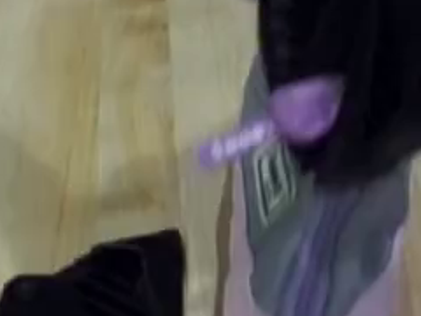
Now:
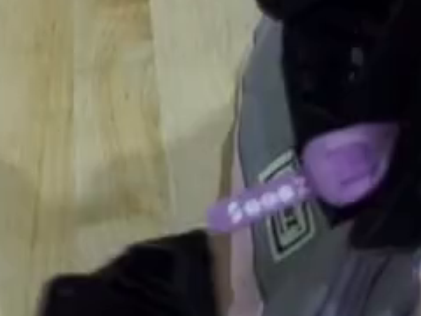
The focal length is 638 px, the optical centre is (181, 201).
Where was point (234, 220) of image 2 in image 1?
[216, 158]
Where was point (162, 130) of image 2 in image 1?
[175, 137]
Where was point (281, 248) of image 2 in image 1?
[268, 212]
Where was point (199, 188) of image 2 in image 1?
[205, 187]
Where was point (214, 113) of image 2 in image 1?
[222, 123]
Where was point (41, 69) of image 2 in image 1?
[71, 86]
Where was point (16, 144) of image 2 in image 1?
[47, 148]
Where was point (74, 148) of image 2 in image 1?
[98, 151]
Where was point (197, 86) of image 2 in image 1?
[208, 102]
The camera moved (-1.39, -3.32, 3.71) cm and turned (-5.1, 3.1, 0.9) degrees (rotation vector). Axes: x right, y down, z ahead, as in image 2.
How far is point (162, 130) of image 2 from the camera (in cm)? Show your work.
Same point in image 1: (175, 137)
Lens distortion: small
With the camera's turn undone = (175, 137) rotated by (5.1, -3.1, -0.9) degrees = (139, 79)
Disparity in y = 79 - 130 = -51 px
Pixels from centre = 79 - 201 = -122 px
Depth = (focal length * move down - pixels from centre * move ahead) / disparity = (638 * (-3.32) - (-122) * 3.71) / (-51) = (-2118.16 - (-452.62)) / (-51) = -1665.54 / (-51) = 32.7 cm
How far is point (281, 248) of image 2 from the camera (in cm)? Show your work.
Same point in image 1: (268, 212)
Lens distortion: small
With the camera's turn undone = (268, 212) rotated by (5.1, -3.1, -0.9) degrees = (233, 154)
Disparity in y = 154 - 248 = -94 px
Pixels from centre = 154 - 201 = -47 px
Depth = (focal length * move down - pixels from centre * move ahead) / disparity = (638 * (-3.32) - (-47) * 3.71) / (-94) = (-2118.16 - (-174.37)) / (-94) = -1943.79 / (-94) = 20.7 cm
